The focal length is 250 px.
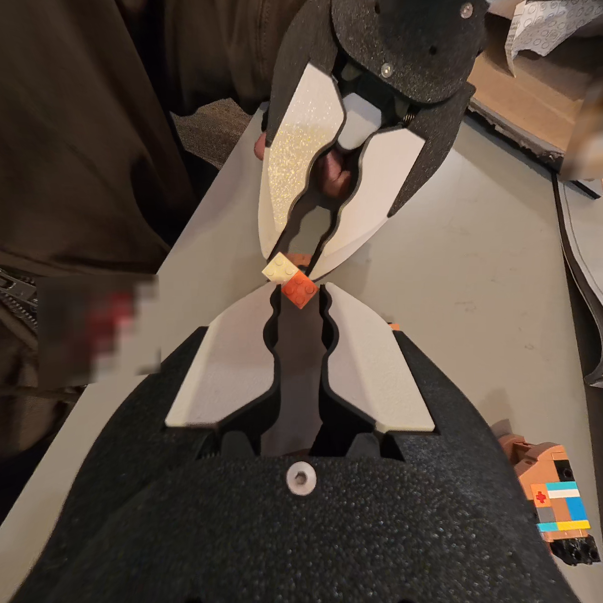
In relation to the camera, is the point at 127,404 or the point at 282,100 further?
the point at 282,100

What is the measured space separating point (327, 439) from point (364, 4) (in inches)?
8.80

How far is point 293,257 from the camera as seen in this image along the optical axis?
0.187 m

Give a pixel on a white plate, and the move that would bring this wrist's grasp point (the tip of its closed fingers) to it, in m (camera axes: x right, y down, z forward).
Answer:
[279, 270], offset (-0.012, -0.010, 0.003)

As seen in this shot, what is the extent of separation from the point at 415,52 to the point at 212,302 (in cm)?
17.9

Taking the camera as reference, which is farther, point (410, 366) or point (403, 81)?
point (403, 81)

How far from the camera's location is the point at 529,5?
9.17 inches

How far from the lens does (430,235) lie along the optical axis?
21.1cm

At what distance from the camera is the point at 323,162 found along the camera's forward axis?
177 mm

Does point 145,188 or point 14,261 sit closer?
point 14,261

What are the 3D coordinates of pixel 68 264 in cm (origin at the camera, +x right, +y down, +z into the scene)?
(-15.0, -2.4, 16.3)

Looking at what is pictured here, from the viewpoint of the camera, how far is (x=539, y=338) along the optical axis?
7.33 inches

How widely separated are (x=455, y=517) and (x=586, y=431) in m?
0.207

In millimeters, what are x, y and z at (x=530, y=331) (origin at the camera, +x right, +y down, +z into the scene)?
(170, 22, 188)

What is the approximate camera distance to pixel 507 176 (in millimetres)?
232

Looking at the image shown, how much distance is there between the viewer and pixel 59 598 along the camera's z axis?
0.036m

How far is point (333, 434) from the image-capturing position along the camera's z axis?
0.531 feet

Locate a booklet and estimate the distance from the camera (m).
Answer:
(584, 293), 0.187 m

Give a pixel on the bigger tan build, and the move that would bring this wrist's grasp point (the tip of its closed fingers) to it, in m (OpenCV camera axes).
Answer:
(554, 496), offset (0.127, 0.105, -0.018)

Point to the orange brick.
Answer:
(300, 291)

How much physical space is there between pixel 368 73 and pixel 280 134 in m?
0.049
